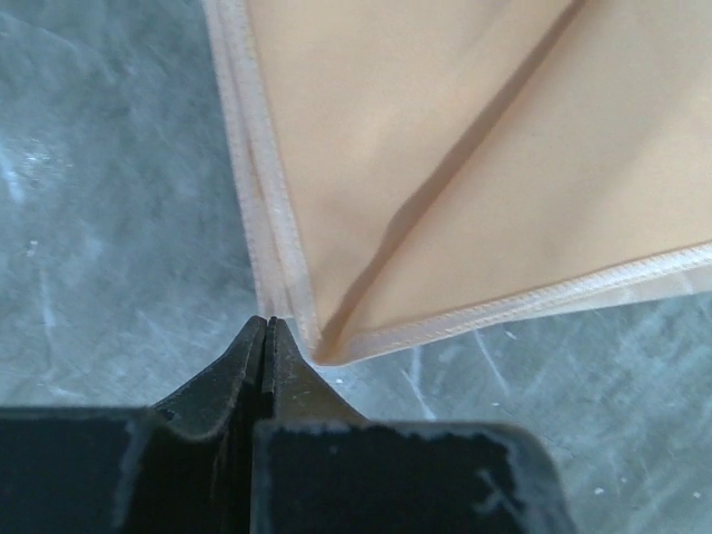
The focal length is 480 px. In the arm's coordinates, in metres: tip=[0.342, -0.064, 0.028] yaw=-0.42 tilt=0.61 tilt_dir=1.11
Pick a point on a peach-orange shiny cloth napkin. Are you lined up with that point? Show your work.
Peach-orange shiny cloth napkin: pixel (496, 149)
Going straight down, the gripper lands at: (269, 307)
Error right in the picture ≈ 0.072 m
Error up in the picture ≈ 0.053 m
Picture right, in the arm's axes = (cos(yaw), sin(yaw)) = (cos(-0.42), sin(-0.42)) = (0.913, -0.408)
Picture up, in the arm's axes = (-sin(yaw), cos(yaw)) = (0.408, 0.913)
Move = error right * picture right + error up * picture up = 0.072 * (0.913, -0.408) + 0.053 * (0.408, 0.913) = (0.087, 0.019) m
Target = tip + move = (0.342, -0.064) + (0.087, 0.019) = (0.429, -0.045) m
Length of the move = sqrt(0.087^2 + 0.019^2) = 0.089 m
Lined up (within 0.02 m)? 0.089 >= 0.02, so no
